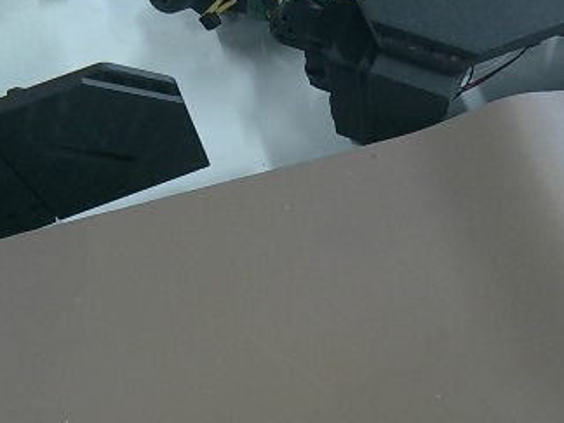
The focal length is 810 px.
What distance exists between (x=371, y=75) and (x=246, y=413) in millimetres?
204

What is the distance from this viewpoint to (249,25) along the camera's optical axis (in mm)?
635

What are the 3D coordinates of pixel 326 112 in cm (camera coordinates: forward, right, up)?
(59.2, 3.2, 7.1)

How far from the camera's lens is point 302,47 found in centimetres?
54.4

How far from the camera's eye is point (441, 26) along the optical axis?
1.516 feet

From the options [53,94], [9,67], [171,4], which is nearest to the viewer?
[53,94]

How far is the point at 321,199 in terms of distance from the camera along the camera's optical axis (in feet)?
1.46

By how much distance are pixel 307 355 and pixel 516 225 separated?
130 millimetres

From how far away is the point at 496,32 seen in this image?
455 mm

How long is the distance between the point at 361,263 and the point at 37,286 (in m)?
0.17

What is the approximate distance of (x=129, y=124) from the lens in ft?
1.58

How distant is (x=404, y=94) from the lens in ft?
1.54

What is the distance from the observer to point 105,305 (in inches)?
17.06

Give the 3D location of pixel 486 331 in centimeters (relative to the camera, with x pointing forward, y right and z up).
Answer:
(40.0, 10.3, -6.0)

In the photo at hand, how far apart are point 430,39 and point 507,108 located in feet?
0.19

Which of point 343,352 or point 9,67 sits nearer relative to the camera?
point 343,352

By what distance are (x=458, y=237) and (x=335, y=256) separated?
66 millimetres

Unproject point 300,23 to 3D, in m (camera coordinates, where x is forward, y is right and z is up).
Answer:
(0.548, 0.013, 0.124)

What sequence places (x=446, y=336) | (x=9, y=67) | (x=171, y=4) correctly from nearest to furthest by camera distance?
1. (x=446, y=336)
2. (x=171, y=4)
3. (x=9, y=67)

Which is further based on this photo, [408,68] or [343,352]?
[408,68]

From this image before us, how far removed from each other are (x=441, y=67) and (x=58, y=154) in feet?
0.74

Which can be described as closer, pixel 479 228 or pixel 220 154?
pixel 479 228

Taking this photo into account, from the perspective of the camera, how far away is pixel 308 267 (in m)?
0.43
